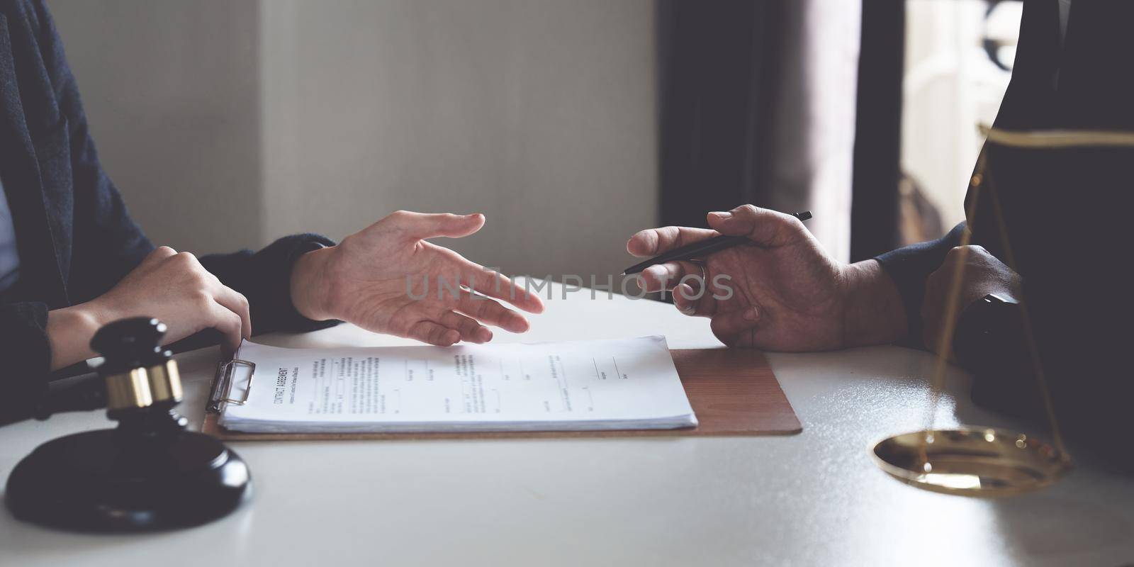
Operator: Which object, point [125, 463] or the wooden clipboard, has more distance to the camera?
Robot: wooden clipboard
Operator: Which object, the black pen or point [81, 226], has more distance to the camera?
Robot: point [81, 226]
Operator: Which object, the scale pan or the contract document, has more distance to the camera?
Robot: contract document
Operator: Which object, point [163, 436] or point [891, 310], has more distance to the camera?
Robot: point [891, 310]
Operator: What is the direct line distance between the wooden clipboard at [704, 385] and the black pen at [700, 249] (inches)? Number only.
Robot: 5.0
